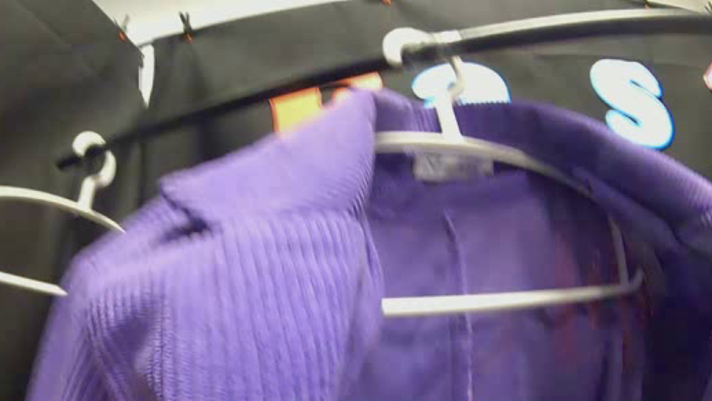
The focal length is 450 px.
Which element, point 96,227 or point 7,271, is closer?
point 7,271

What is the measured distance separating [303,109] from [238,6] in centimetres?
49.3

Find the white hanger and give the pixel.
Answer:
(498, 149)

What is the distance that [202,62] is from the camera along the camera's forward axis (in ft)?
3.356

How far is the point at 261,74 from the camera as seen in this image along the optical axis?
0.961m

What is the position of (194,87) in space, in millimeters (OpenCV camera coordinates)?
(-374, -323, 993)

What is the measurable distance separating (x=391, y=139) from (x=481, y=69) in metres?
0.730

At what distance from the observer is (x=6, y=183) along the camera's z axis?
1.686 ft

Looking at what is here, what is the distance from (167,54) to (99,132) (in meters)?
0.399

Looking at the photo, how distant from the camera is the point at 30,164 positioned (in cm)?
57.7

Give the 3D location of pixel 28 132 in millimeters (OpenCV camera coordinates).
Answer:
(-534, -148, 580)

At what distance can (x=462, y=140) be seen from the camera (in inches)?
9.32

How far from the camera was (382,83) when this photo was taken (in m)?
0.886

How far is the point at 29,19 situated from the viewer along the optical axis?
0.613m

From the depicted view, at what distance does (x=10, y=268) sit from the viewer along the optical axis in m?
0.490

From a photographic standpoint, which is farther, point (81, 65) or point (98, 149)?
point (81, 65)

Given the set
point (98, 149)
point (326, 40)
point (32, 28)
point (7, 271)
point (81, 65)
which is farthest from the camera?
point (326, 40)

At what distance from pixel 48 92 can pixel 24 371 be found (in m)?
0.582
